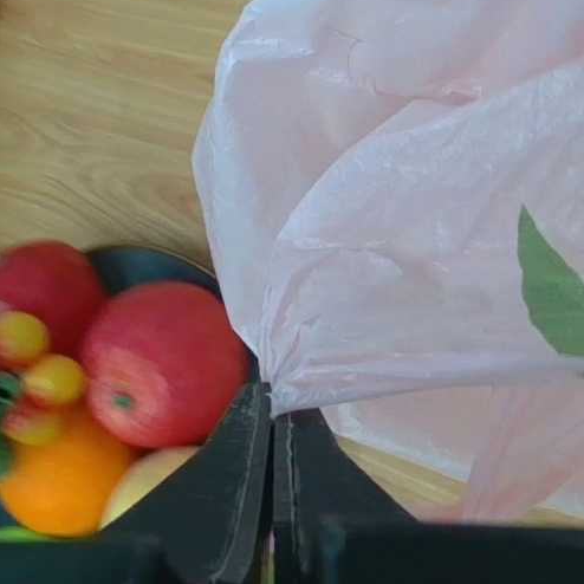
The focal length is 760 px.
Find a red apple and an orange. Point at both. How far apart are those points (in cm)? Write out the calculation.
Red apple: at (163, 350), depth ~ 33.6 cm
Orange: at (63, 477), depth ~ 36.1 cm
Offset across the image ~ 8.0 cm
Depth offset = 36.1 - 33.6 = 2.5 cm
Total distance = sqrt(offset across the image**2 + depth offset**2) = sqrt(8.0**2 + 2.5**2) = 8.4 cm
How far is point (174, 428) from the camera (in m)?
0.343
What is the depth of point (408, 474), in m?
0.362
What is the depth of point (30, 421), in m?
0.348
